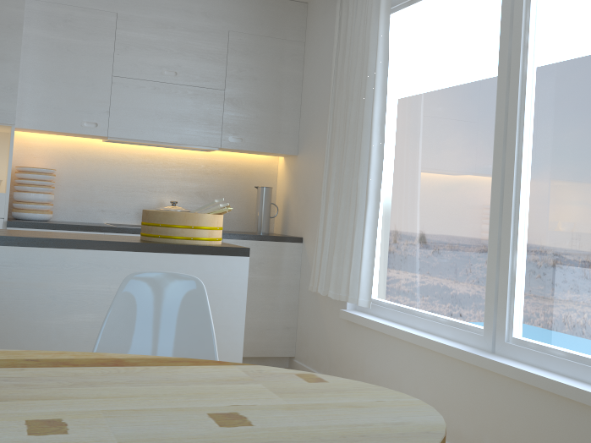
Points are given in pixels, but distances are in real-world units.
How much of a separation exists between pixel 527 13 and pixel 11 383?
276cm

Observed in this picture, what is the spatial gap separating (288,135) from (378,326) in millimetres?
1867

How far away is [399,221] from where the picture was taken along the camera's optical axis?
14.2ft

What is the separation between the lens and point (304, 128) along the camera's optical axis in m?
5.47

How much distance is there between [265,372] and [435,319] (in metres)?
2.24

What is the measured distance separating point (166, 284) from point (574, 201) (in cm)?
171

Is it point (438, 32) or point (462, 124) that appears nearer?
point (462, 124)

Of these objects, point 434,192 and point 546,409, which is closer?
point 546,409

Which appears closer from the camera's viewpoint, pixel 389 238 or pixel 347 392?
pixel 347 392

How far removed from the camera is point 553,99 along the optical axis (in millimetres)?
3209

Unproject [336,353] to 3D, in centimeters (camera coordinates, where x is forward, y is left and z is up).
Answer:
(479, -26, -83)

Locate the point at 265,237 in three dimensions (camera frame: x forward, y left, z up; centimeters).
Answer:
(527, 21, -11)

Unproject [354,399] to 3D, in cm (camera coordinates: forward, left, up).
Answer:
(163, -13, -38)

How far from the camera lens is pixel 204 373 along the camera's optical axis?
1.77 metres

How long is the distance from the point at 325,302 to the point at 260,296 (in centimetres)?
53

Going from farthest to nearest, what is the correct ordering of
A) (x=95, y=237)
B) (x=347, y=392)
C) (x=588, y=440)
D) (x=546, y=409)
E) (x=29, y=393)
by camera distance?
(x=95, y=237)
(x=546, y=409)
(x=588, y=440)
(x=347, y=392)
(x=29, y=393)

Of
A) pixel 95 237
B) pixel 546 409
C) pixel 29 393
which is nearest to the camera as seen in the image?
pixel 29 393

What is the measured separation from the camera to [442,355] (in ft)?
12.2

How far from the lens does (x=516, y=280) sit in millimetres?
3361

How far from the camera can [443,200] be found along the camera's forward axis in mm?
3935

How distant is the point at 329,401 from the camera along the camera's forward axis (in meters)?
1.60

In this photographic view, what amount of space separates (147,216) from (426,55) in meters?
1.85

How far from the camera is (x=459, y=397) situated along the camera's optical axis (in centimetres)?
357
